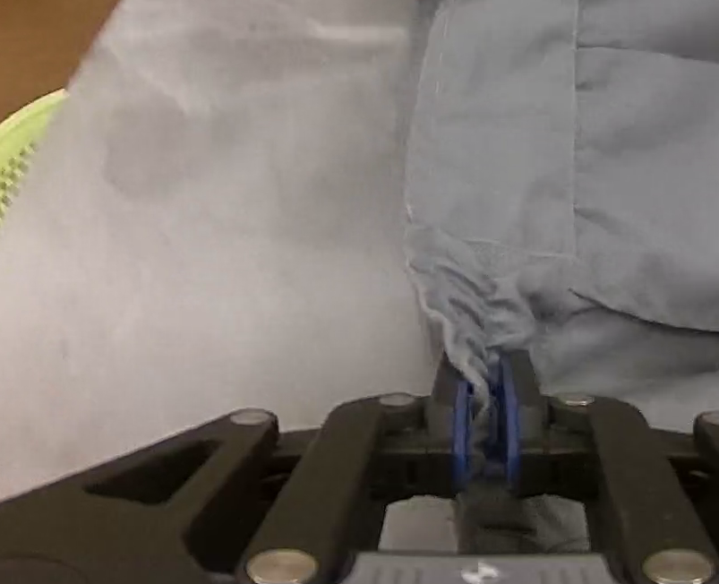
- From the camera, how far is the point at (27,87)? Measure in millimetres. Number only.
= 1232
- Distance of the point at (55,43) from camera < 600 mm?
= no
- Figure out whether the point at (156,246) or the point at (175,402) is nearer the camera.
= point at (175,402)
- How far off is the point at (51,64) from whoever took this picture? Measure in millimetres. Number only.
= 1259
